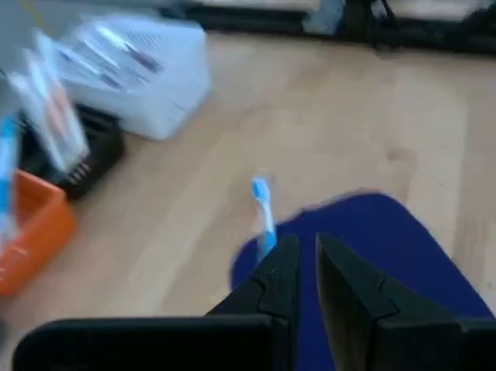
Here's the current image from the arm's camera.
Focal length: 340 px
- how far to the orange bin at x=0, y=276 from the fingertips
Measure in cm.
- The gap from the gripper tips to the orange bin is around 32.6 centimetres.
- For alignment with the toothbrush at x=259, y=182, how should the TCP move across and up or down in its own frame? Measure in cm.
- To line the gripper up with the toothbrush at x=259, y=182 in its own frame, it should move 2.5 centimetres to the left and 6.9 centimetres down.
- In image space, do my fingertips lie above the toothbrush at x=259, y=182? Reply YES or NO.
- NO.
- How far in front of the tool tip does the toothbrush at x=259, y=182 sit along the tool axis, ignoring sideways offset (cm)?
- The remaining forward travel before the fingers are even with the toothbrush at x=259, y=182 is 25.5 centimetres.
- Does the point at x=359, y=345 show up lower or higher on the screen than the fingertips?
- In the camera image, the point at x=359, y=345 appears lower than the fingertips.
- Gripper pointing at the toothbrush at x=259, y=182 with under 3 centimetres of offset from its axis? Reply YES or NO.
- NO
